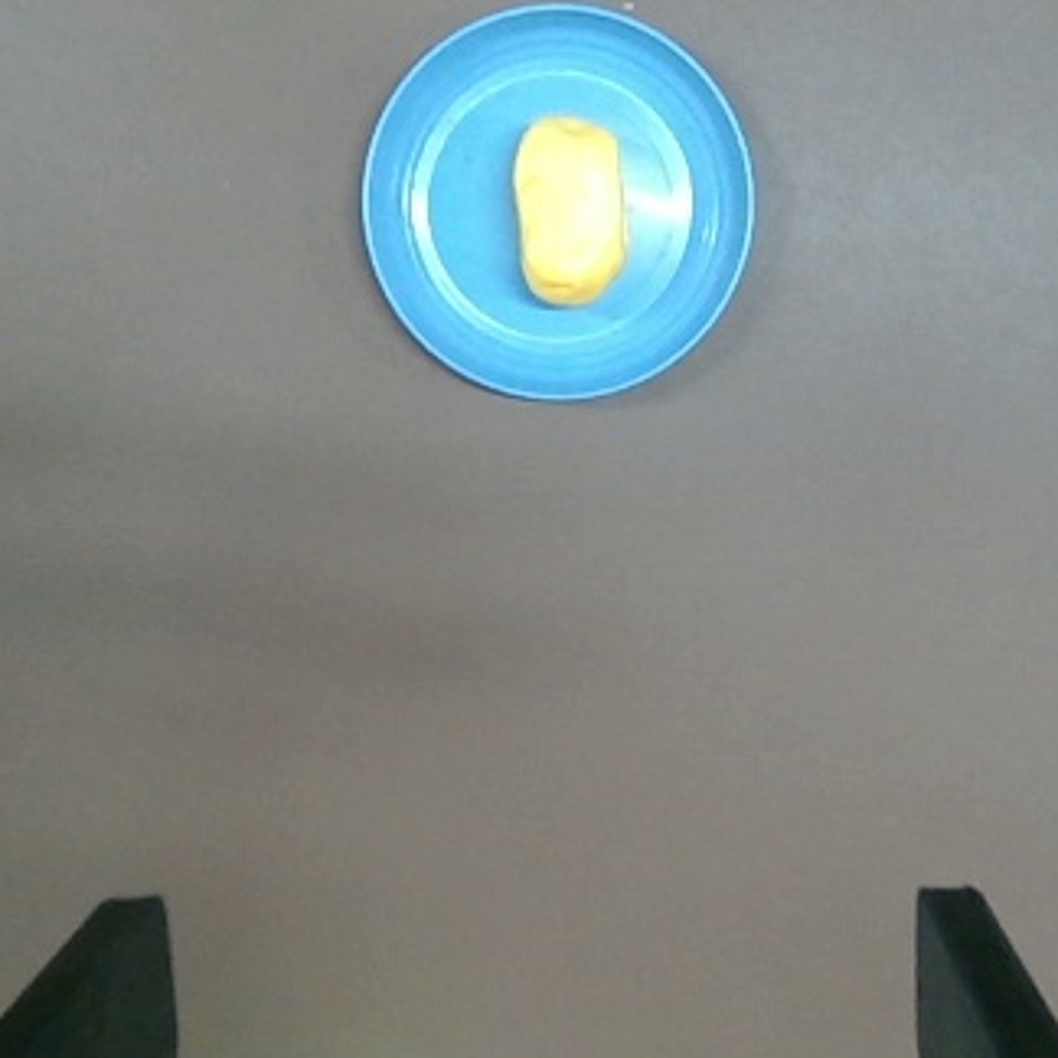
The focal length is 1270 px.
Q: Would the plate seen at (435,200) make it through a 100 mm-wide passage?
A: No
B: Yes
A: A
